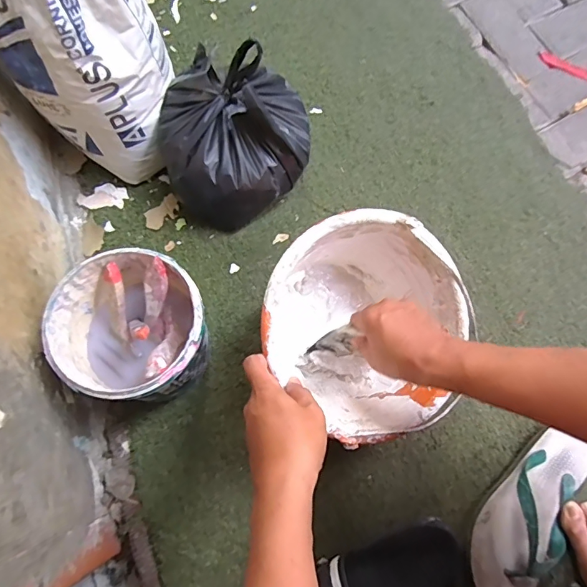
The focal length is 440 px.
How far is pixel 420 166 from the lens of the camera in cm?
74.5

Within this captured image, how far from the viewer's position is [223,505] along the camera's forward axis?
56.7cm

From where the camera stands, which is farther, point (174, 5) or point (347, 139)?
point (174, 5)

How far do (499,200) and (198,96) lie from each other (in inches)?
20.16

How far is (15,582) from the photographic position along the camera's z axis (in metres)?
0.362

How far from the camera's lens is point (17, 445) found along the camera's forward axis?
1.365 ft

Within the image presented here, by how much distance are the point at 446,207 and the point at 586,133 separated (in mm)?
351

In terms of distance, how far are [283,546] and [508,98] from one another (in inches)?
33.68

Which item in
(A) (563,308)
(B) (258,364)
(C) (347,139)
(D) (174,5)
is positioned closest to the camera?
(B) (258,364)

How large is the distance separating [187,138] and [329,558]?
1.854ft

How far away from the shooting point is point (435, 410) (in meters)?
0.491

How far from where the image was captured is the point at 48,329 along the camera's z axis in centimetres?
46.6

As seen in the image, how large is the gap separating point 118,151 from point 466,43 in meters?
0.697

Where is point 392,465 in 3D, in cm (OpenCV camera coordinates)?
(13.5, 23.3, 59.2)

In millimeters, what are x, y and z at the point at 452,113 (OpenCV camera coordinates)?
(287, -325, 788)

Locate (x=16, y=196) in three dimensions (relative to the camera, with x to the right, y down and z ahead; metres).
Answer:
(-0.354, -0.124, 0.558)

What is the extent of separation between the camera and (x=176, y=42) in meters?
0.816

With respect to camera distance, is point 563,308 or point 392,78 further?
point 392,78

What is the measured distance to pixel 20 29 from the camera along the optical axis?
0.459m

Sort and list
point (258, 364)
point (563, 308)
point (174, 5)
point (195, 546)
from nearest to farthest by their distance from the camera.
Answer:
1. point (258, 364)
2. point (195, 546)
3. point (563, 308)
4. point (174, 5)

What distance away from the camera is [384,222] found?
0.479 metres

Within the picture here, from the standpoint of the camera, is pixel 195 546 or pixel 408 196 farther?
pixel 408 196

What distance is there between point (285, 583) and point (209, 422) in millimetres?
339
